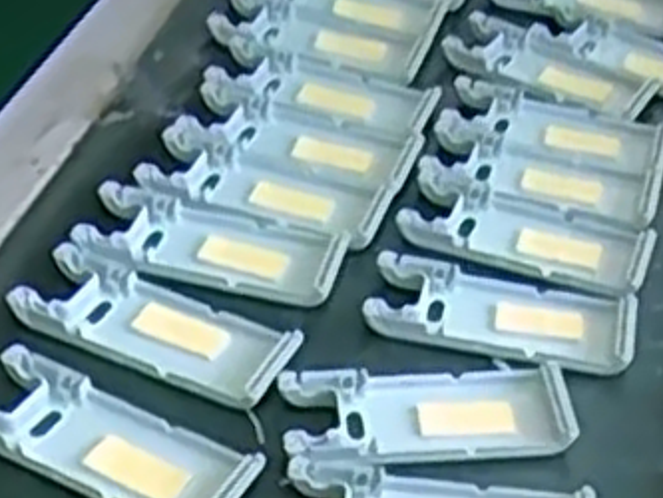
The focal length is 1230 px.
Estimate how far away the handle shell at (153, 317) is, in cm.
46.5
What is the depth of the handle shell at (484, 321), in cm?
49.3
